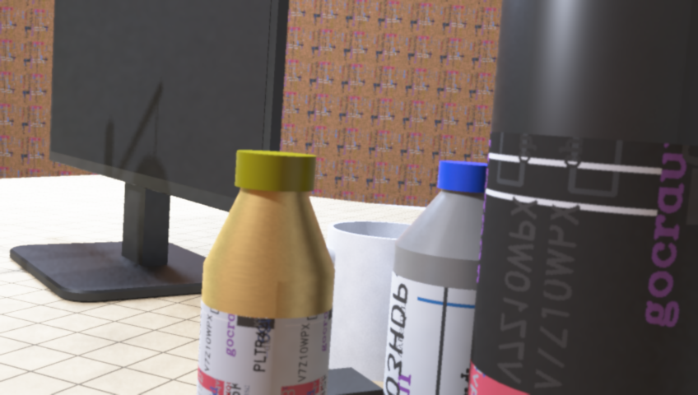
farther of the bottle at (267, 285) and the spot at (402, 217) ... The spot at (402, 217).
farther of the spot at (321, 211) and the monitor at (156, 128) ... The spot at (321, 211).
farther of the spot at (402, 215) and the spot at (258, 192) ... The spot at (402, 215).
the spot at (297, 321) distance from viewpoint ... 26.9 centimetres.
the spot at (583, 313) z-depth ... 25.6 centimetres.
